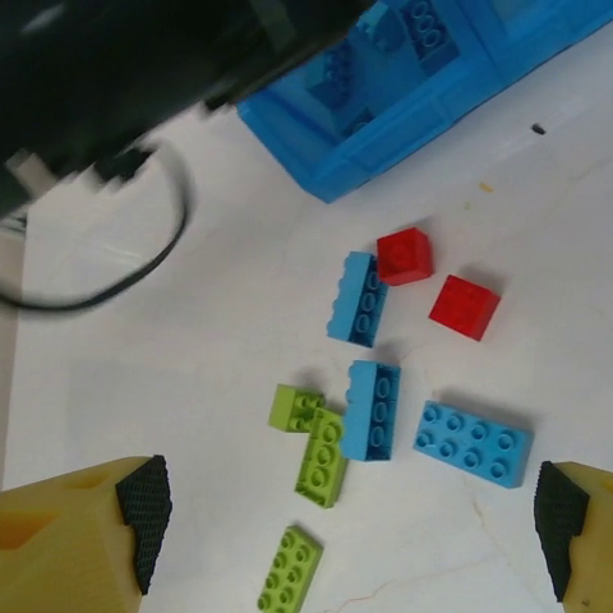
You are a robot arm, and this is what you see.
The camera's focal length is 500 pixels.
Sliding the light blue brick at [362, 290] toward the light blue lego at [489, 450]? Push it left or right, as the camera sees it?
right

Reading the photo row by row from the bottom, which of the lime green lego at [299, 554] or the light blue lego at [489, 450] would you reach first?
the lime green lego

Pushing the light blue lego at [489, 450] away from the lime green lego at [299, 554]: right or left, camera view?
right

